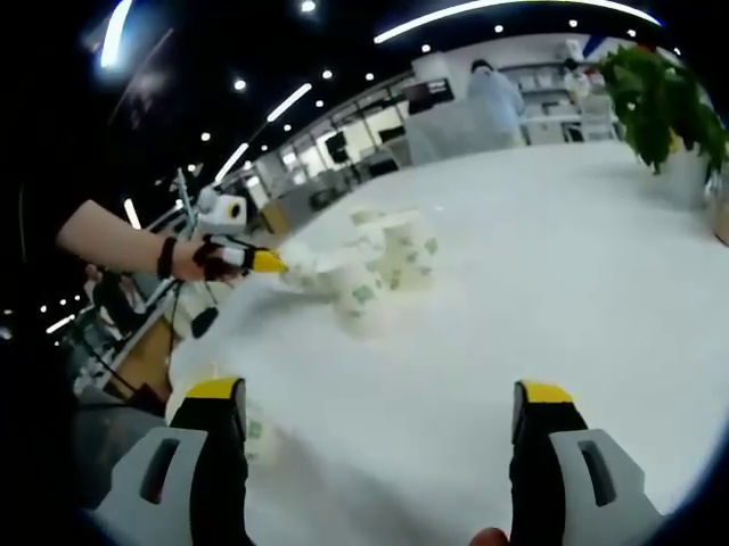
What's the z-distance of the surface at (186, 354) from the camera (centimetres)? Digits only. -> 39.7
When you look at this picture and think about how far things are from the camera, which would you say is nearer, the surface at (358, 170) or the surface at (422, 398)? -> surface at (422, 398)
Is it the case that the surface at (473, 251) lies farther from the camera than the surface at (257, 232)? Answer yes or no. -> no
